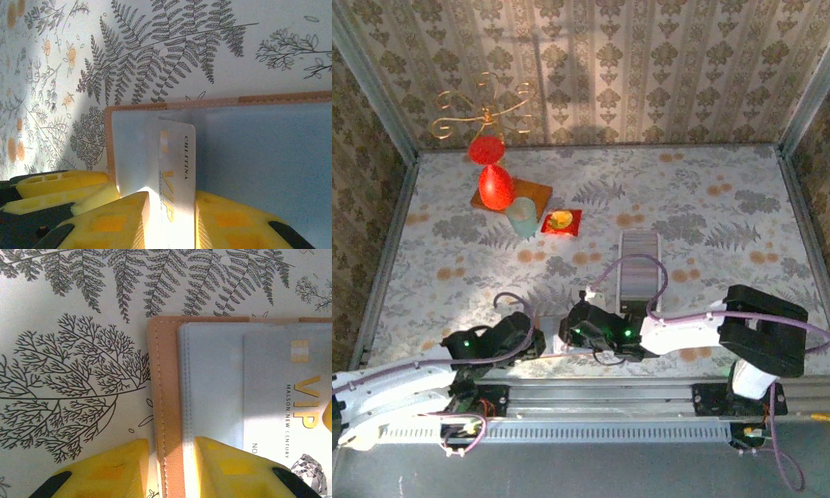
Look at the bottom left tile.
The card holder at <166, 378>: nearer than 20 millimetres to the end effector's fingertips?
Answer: No.
